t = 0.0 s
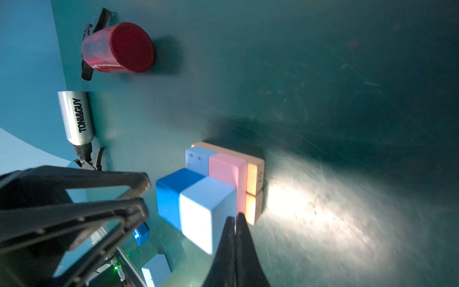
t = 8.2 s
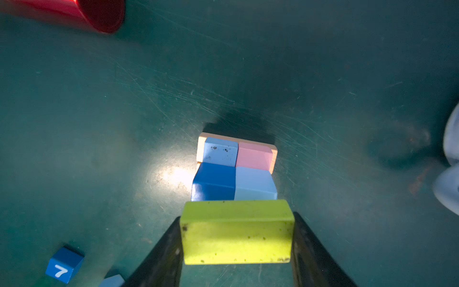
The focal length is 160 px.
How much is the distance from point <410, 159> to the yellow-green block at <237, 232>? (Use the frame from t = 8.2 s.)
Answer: I get 7.7 in.
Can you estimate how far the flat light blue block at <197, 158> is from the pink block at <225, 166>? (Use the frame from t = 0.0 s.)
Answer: About 1.2 in, straight-line.
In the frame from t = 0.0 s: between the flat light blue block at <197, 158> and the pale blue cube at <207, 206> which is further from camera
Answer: I think the flat light blue block.
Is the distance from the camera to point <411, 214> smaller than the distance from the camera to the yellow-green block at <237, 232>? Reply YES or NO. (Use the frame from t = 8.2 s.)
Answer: NO.
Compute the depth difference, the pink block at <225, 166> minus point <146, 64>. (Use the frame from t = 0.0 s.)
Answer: Depth difference is -2.6 in.
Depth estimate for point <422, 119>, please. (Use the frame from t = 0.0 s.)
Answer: Approximately 3.2 in.
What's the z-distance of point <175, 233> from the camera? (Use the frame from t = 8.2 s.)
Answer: It's 3.0 in away.
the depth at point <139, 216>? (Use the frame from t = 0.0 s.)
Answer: The depth is 4.1 in.
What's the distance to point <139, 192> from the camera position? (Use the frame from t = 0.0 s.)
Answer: Maybe 5.4 in.
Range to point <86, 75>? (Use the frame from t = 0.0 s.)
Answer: It's roughly 10.3 in from the lens.
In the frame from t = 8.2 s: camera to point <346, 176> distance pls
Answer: Roughly 6.7 in from the viewpoint.
